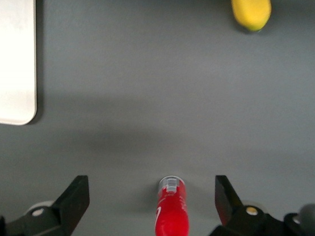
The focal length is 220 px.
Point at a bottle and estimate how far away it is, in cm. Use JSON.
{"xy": [172, 210], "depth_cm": 33.4}
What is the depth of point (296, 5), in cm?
36.1
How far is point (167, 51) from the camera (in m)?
0.380
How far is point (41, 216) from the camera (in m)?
0.096
